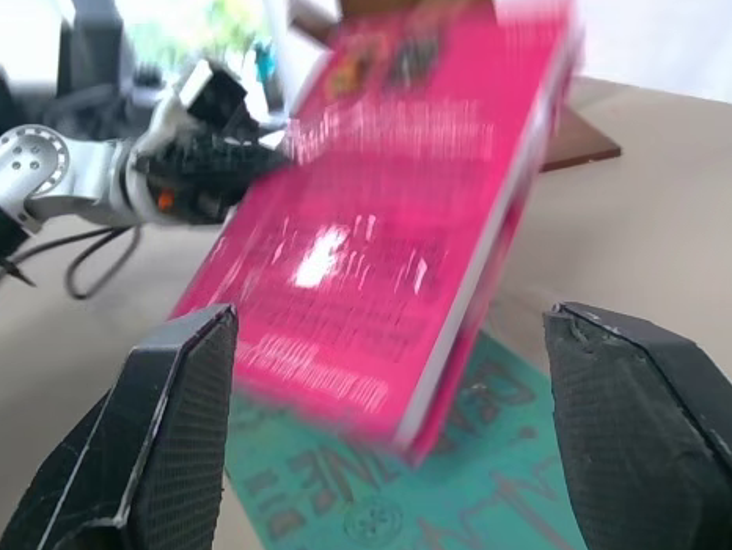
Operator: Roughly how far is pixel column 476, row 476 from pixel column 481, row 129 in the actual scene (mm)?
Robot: 167mm.
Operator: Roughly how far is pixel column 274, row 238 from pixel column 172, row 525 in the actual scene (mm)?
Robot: 293mm.
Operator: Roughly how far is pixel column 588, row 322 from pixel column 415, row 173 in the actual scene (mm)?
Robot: 241mm.
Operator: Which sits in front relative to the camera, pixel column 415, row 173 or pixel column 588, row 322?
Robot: Pixel column 588, row 322.
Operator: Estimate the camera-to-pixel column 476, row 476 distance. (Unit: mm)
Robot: 287mm.
